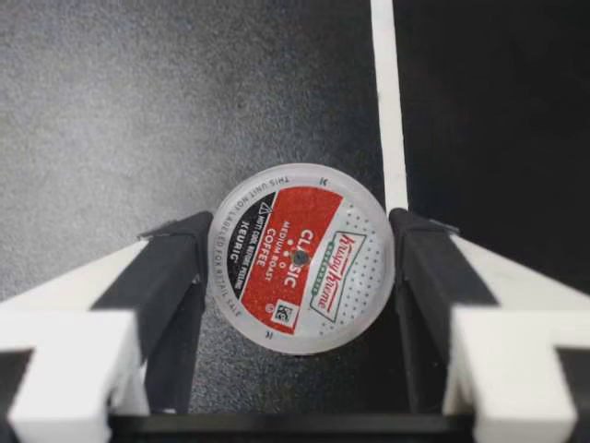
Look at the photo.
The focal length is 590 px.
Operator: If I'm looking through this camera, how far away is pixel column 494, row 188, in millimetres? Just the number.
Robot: 233
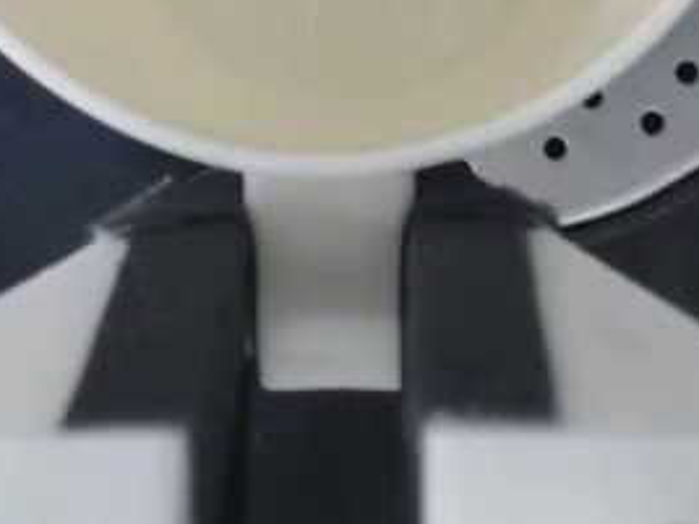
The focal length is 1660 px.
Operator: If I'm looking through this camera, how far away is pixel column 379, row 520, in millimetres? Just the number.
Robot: 267
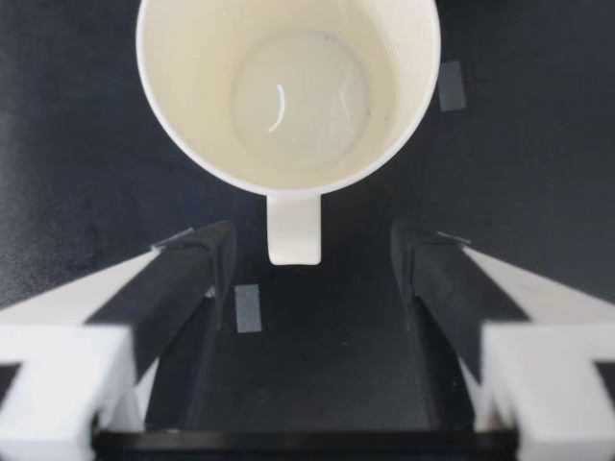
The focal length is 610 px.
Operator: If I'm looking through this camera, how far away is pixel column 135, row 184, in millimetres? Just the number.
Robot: 245
